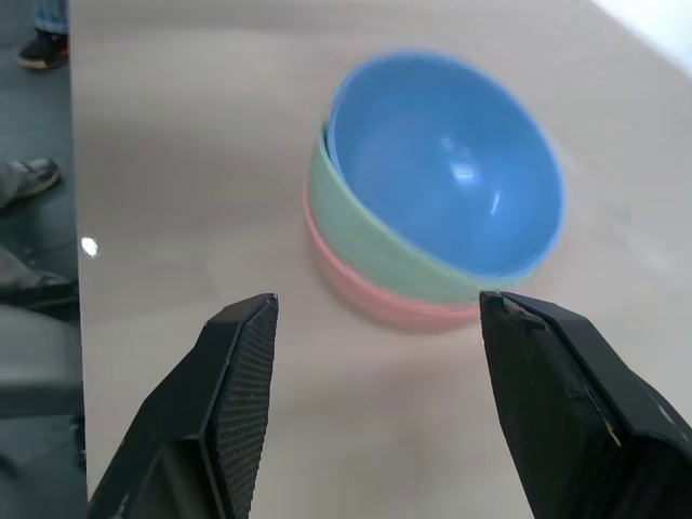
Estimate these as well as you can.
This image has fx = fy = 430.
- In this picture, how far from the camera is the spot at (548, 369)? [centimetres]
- 6.7 centimetres
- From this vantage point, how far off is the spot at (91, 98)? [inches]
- 12.3 inches
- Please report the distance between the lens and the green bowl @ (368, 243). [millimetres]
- 196 millimetres
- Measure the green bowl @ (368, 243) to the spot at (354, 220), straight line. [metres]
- 0.013 metres
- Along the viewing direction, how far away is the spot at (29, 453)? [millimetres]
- 808 millimetres
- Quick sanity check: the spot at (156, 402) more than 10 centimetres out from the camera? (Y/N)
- N
